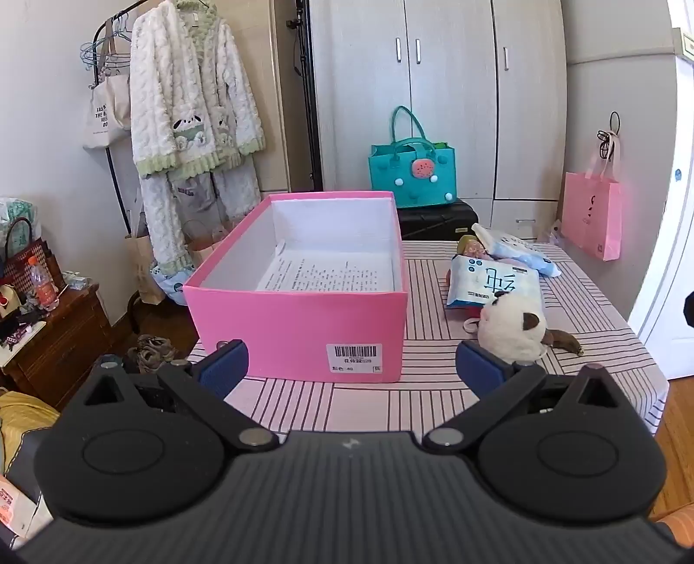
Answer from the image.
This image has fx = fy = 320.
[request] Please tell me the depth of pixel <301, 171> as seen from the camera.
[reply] roughly 1.436 meters
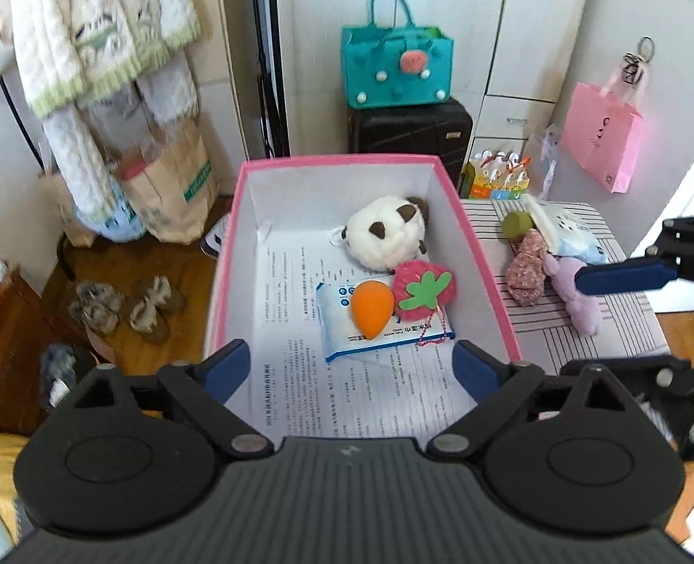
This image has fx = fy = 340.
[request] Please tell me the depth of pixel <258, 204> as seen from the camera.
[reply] roughly 0.362 meters
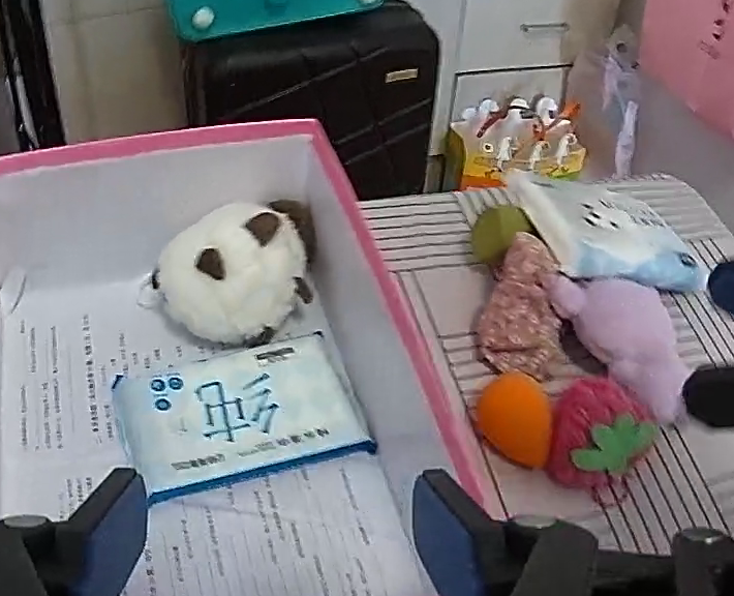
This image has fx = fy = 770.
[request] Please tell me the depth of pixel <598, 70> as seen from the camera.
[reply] roughly 1.361 meters
